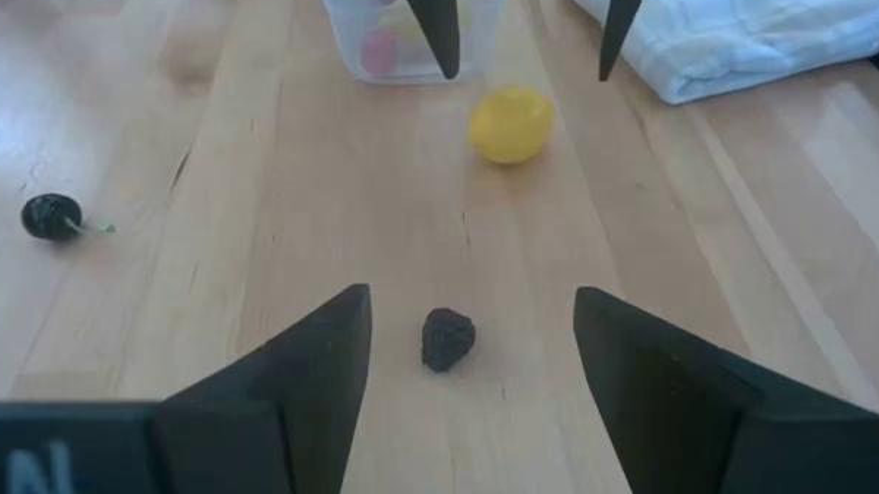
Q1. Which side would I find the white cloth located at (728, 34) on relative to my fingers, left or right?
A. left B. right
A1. B.

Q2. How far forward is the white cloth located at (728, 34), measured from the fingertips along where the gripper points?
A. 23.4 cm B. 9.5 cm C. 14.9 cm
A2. A.

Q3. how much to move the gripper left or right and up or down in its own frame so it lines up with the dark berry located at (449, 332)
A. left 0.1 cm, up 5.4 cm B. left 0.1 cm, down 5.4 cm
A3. B.

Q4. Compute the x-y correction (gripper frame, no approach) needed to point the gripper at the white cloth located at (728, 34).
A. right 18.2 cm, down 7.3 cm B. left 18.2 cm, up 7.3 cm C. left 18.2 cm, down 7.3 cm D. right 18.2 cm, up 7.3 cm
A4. D.

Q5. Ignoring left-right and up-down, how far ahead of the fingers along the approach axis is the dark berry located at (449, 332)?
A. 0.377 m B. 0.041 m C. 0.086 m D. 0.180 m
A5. C.

